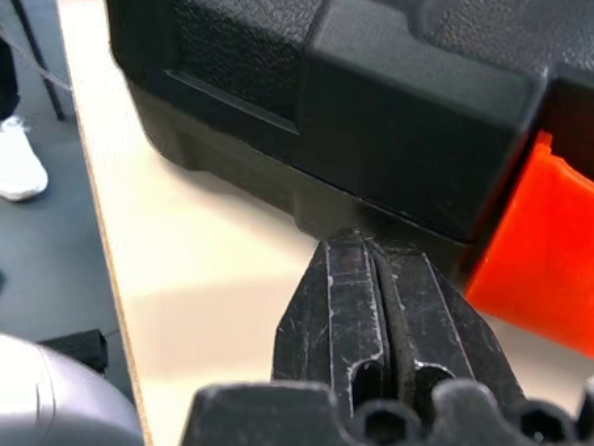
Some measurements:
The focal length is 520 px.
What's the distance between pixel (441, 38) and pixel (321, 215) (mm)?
47 mm
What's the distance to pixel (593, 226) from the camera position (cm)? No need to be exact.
8 cm
